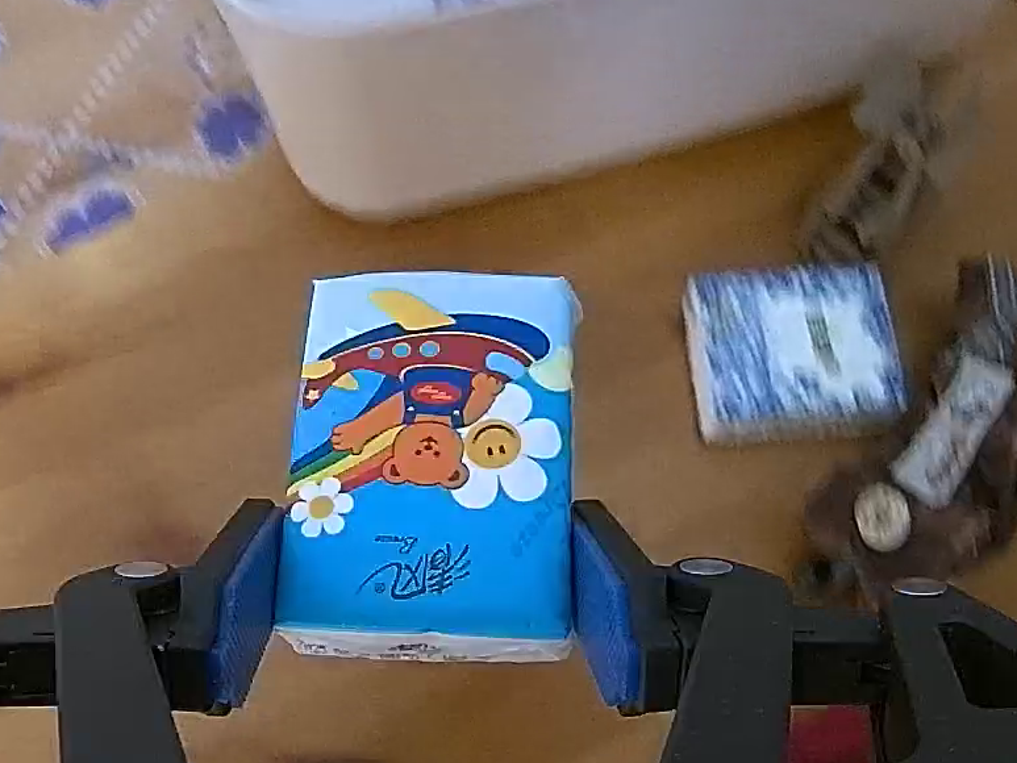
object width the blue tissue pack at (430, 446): 4.0 cm
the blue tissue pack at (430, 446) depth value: 13.7 cm
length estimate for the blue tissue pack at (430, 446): 5.8 cm
